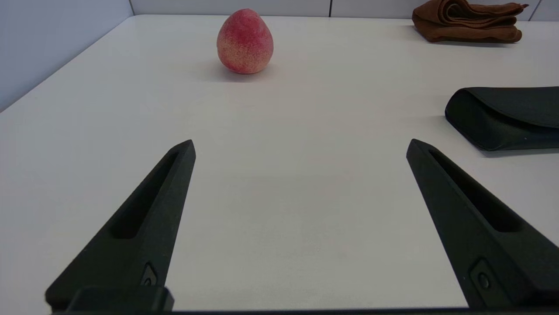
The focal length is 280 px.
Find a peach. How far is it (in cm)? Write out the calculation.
Position in the image: (245, 40)
Edge pixels: (227, 18), (261, 70)
Span in pixels = sqrt((261 - 227)^2 + (70 - 18)^2) = 62 px
Actual span ≈ 7.5 cm
Distance = focal length * actual span / span in pixels = 280 * 7.5 / 62 = 33.9 cm
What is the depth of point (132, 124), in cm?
30.3
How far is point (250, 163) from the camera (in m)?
0.257
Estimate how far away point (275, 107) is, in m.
0.328
